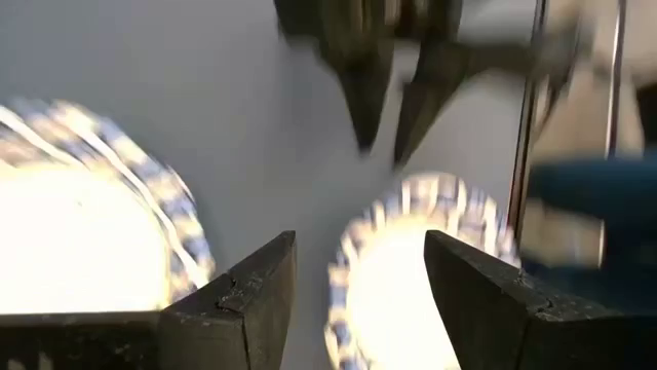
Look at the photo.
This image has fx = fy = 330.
Query: The point at (x=479, y=306) — depth? [cm] No need to be exact.
Result: The depth is 7 cm.
Query: From the camera's point of view, how much farther is the point at (x=157, y=239) than the point at (x=274, y=305)? [cm] No need to be exact.
Result: About 15 cm further away.
Query: What's the distance to the point at (x=440, y=80) from the camera position? [cm] No need to be exact.
Result: Roughly 19 cm.
